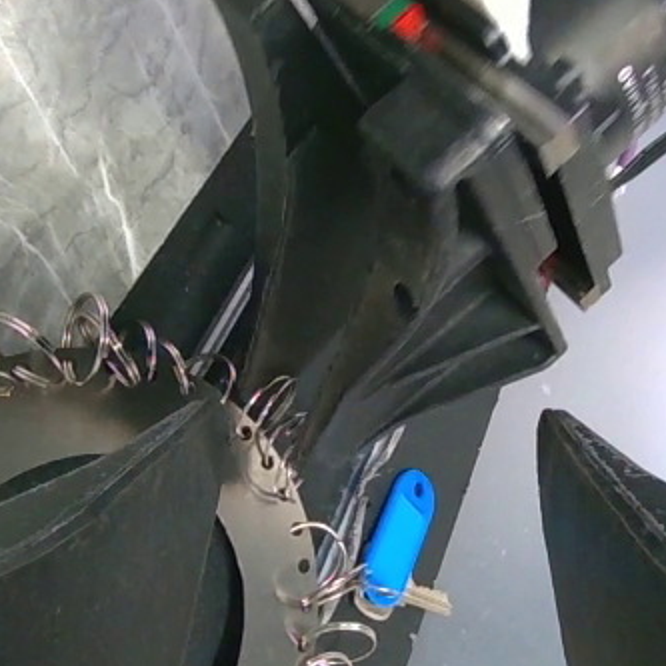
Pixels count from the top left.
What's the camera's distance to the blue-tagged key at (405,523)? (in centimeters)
27.1 centimeters

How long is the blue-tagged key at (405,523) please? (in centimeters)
4.8 centimeters

